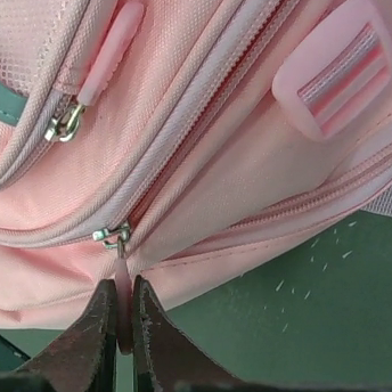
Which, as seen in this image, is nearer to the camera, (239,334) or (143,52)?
(143,52)

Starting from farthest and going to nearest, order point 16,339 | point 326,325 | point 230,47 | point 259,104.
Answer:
1. point 16,339
2. point 326,325
3. point 259,104
4. point 230,47

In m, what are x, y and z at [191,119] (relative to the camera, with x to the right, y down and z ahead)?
(-0.002, -0.022, 0.132)

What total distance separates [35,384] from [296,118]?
125 millimetres

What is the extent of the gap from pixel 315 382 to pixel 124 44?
0.571 feet

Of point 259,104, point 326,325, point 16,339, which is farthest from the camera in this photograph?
point 16,339

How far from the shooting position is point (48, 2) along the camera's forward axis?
0.124m

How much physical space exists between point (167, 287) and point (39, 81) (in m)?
0.099

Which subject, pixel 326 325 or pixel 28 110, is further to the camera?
pixel 326 325

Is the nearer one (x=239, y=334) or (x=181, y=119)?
(x=181, y=119)

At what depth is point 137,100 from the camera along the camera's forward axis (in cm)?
13.2

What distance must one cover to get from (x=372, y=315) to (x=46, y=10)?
7.01 inches

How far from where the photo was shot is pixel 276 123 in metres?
0.151

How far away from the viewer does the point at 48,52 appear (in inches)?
4.97

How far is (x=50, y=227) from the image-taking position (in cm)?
15.7

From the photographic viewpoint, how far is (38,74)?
131 millimetres

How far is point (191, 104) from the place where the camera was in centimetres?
12.9

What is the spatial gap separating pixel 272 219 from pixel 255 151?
34mm

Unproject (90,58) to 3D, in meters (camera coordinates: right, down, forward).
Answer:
(-0.030, -0.039, 0.128)

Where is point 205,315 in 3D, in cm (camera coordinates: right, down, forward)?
(0.5, 6.2, 22.9)

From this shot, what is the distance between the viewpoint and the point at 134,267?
162mm

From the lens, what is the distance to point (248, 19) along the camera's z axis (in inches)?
4.79

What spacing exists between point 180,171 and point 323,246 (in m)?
0.094
